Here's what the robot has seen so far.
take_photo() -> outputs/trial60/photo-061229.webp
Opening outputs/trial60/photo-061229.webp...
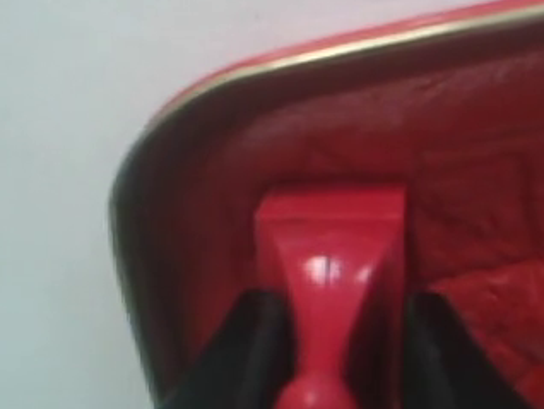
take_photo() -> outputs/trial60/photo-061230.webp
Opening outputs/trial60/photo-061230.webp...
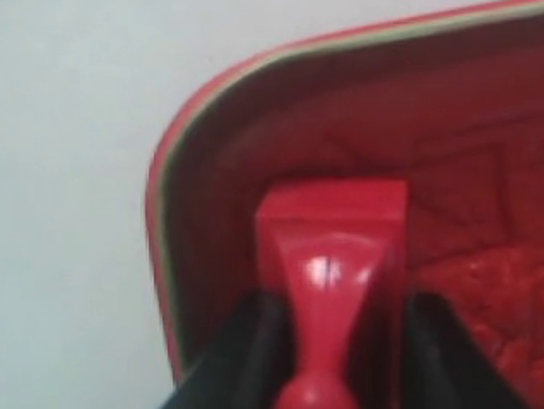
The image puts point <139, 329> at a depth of 0.185 m.
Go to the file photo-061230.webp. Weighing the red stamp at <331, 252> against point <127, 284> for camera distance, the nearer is the red stamp at <331, 252>.
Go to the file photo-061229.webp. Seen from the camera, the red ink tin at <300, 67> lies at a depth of 0.124 m.
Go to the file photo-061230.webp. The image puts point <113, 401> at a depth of 0.189 m.
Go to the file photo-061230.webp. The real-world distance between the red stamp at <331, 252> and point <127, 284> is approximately 0.082 m.
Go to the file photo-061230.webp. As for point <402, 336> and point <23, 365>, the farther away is point <23, 365>.
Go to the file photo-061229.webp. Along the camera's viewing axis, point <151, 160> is 0.131 m out.
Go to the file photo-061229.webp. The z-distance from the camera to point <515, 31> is 0.120 m.
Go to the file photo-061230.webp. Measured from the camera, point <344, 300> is 0.108 m away.
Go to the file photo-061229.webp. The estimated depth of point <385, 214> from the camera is 0.116 m.
